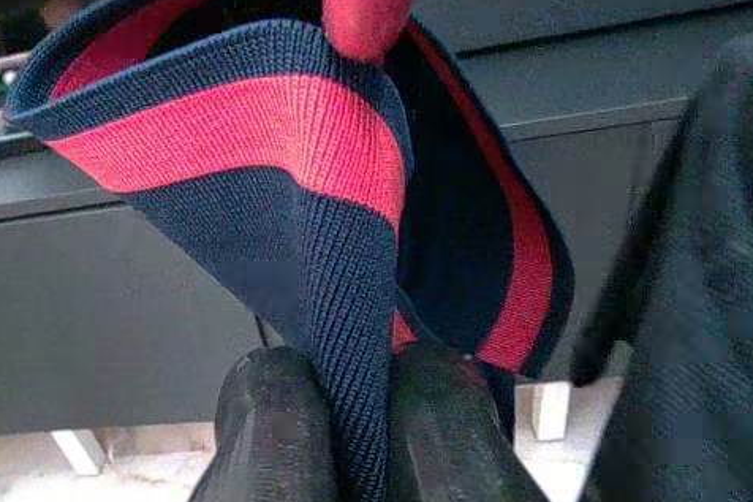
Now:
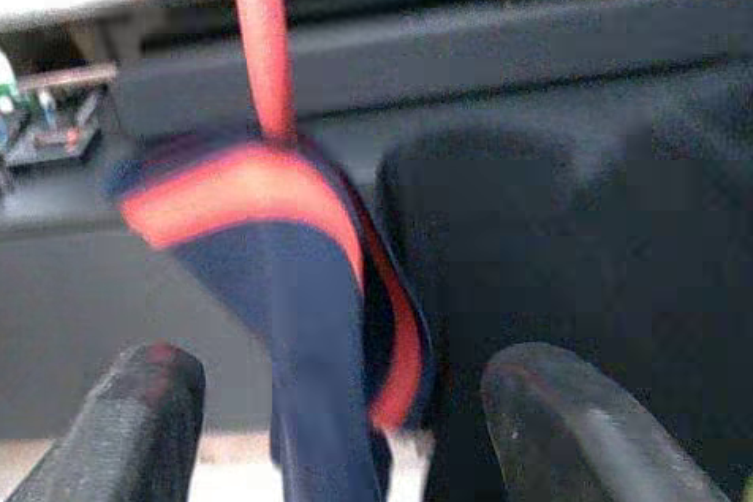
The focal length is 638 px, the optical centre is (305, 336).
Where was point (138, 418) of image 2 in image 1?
on the gripper
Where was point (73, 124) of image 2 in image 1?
hidden
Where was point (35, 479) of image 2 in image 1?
on the gripper
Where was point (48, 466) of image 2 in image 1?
on the gripper
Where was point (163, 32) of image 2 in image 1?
hidden
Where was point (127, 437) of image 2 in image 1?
on the gripper
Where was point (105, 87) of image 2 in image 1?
hidden
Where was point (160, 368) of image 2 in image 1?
on the gripper
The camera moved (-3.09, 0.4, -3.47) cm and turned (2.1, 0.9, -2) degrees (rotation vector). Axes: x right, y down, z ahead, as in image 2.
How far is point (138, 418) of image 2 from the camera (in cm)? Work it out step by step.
In image 1: it moves with the camera, so can't triangulate
Estimated depth ≈ 6.3 cm
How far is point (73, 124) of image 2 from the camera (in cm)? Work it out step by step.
In image 1: hidden, so can't triangulate
Estimated depth ≈ 76.6 cm
